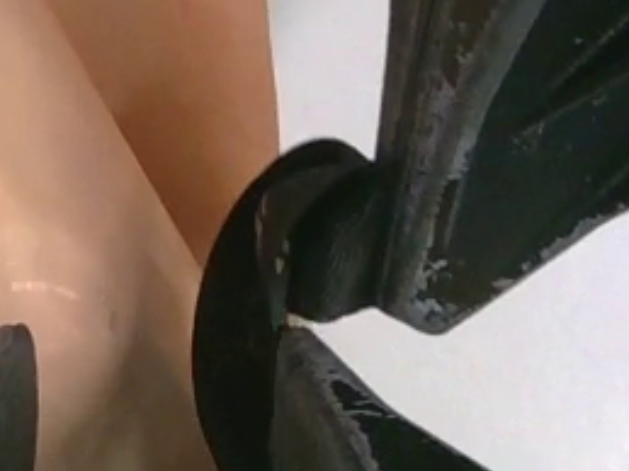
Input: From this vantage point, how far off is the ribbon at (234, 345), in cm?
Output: 15.0 cm.
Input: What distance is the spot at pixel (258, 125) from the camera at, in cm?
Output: 19.4 cm.
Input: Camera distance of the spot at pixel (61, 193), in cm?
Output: 16.6 cm.
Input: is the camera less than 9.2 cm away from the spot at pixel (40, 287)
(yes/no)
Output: No.
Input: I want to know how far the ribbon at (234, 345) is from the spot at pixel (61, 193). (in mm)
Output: 41 mm.
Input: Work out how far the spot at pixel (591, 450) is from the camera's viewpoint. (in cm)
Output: 26.1 cm.
